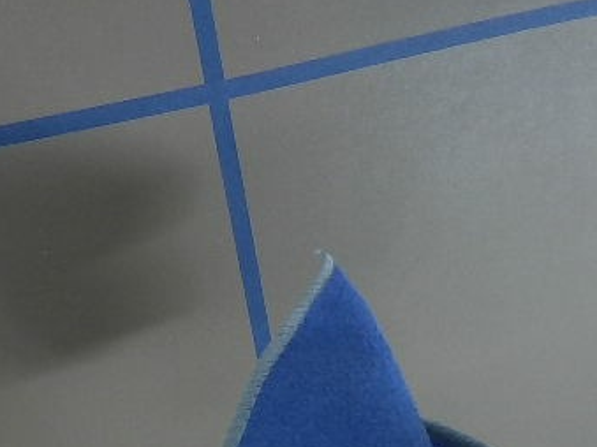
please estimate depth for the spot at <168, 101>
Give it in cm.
Roughly 40.2 centimetres

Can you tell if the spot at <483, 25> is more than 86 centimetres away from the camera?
No

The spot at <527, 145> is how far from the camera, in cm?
Roughly 47.0 centimetres

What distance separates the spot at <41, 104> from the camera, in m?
Roughly 0.385 metres

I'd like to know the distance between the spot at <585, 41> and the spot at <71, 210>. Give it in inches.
Roughly 11.5 inches

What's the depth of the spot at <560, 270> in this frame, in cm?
Roughly 50.9 centimetres

